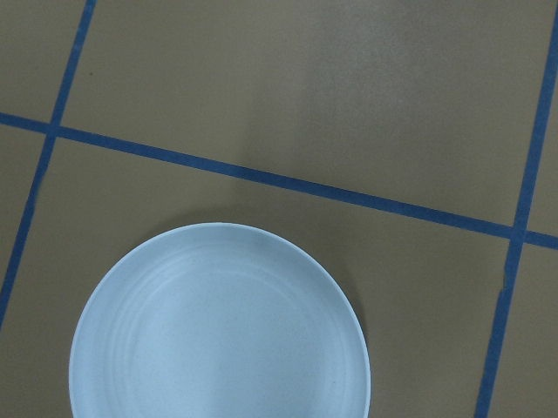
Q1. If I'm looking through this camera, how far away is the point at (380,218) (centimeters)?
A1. ~32.7 cm

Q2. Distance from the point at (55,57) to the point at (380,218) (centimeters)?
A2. ~32.1 cm

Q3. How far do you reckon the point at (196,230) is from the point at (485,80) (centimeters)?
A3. ~26.3 cm

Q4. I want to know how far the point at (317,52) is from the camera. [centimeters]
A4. ~34.2 cm

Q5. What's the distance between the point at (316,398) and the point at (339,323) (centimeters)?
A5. ~6.4 cm

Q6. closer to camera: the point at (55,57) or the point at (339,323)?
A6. the point at (339,323)

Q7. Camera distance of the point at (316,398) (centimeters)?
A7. ~31.6 cm

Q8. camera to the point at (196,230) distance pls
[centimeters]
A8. ~31.6 cm

